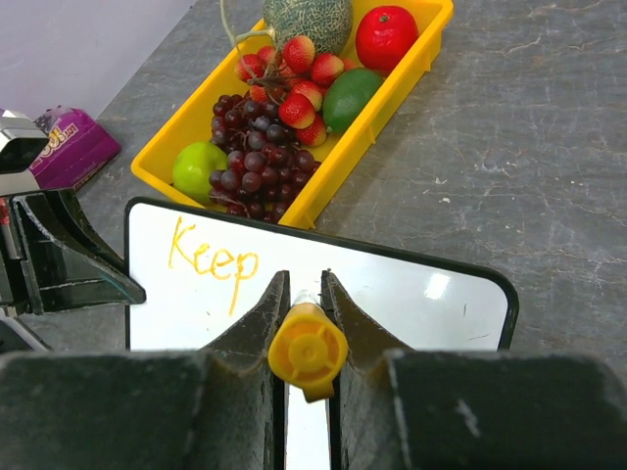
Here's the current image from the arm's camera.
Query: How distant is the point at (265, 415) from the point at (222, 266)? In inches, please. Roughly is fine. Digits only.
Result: 9
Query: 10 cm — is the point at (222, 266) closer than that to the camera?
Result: no
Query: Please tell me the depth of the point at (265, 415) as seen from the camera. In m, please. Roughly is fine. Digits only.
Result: 0.06
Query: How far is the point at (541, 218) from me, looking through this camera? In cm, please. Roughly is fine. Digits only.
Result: 36
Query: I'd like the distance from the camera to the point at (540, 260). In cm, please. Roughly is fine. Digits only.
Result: 34
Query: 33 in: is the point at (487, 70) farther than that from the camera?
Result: no
